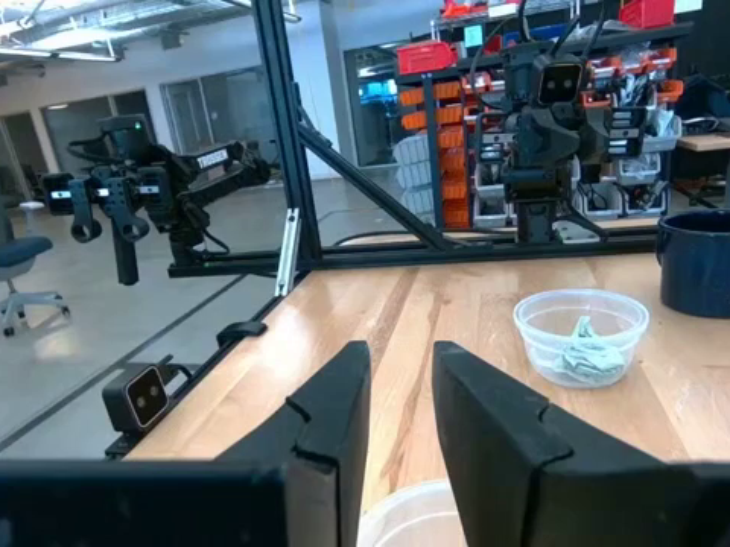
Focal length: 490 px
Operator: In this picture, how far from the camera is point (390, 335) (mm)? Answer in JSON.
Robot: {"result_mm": 552}
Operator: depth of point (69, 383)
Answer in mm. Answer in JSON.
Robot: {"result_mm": 2321}
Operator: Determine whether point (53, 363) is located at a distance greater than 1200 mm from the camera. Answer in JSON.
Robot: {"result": true}
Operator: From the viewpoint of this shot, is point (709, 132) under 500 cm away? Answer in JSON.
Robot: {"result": true}
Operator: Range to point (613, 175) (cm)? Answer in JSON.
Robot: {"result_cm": 218.3}
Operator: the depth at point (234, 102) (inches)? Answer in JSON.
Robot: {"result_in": 208.1}
